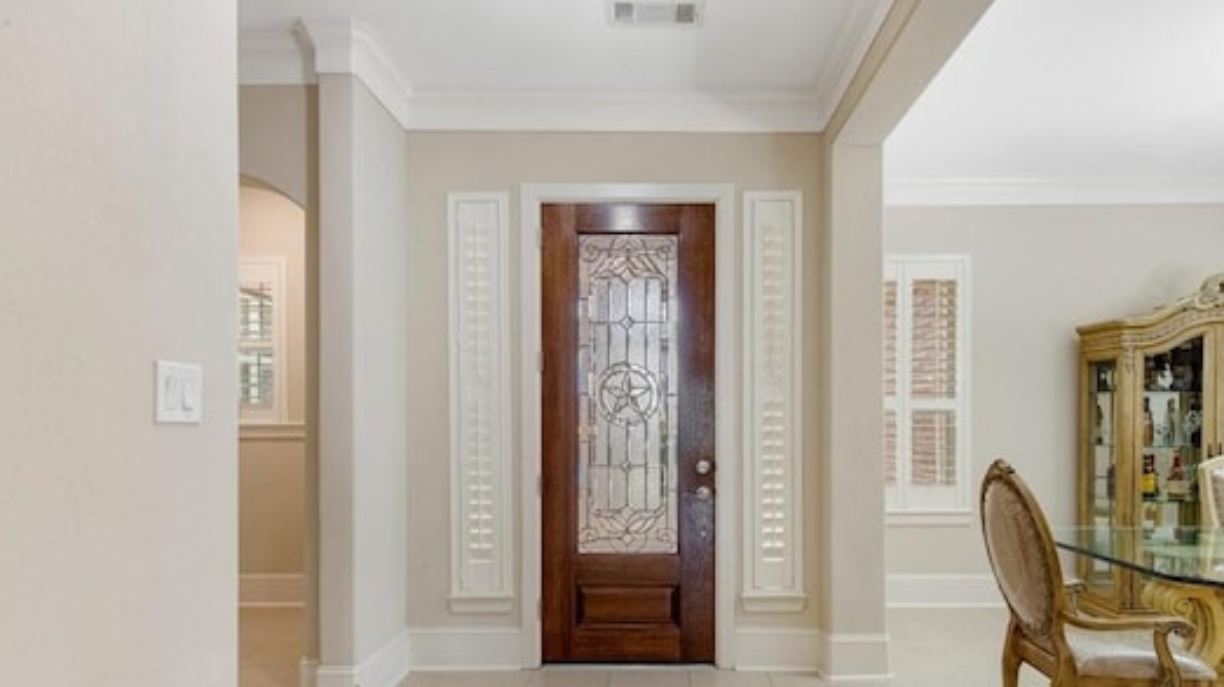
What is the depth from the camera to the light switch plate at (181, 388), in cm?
152.1
